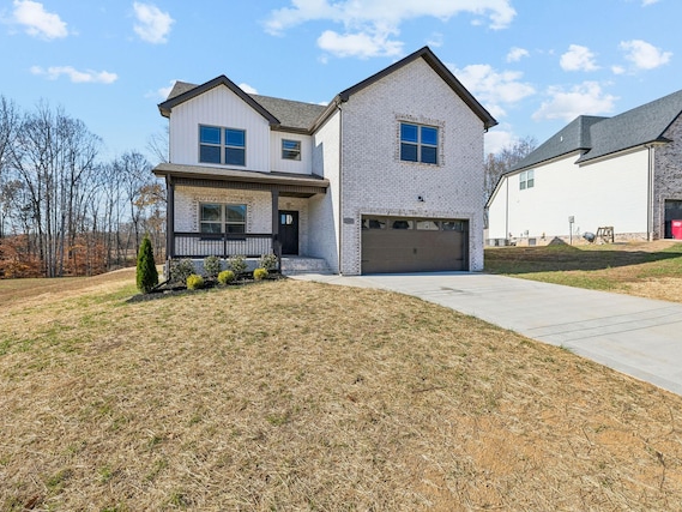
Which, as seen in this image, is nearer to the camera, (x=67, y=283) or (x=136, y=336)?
(x=136, y=336)

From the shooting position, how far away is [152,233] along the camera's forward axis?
3773 centimetres

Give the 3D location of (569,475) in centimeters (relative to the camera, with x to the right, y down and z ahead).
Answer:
(177, 169, 258)

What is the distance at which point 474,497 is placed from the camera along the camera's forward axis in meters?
2.37

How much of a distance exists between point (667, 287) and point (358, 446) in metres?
12.0

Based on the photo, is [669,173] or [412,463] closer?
[412,463]

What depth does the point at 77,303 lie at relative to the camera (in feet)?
29.3

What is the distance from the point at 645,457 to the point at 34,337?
338 inches

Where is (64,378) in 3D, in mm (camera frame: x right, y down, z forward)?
(-3427, 1510, 4077)

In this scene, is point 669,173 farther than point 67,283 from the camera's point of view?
Yes

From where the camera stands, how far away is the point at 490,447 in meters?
2.88

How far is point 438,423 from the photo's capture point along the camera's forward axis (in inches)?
125

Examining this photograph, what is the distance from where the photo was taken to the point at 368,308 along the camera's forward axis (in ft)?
22.7

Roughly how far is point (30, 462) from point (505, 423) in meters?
4.13

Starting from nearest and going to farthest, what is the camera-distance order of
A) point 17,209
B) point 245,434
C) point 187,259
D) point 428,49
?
1. point 245,434
2. point 187,259
3. point 428,49
4. point 17,209

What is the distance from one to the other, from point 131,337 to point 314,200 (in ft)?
34.7

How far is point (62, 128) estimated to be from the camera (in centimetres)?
2987

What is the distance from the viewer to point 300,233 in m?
16.0

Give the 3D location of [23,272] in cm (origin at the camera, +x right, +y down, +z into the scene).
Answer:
(-2583, 135, 2675)

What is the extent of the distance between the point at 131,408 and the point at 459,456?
320 cm

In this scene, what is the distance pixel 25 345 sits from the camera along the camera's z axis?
17.8ft

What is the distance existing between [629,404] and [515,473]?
6.49ft

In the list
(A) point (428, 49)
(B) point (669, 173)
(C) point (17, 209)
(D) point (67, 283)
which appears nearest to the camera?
(A) point (428, 49)
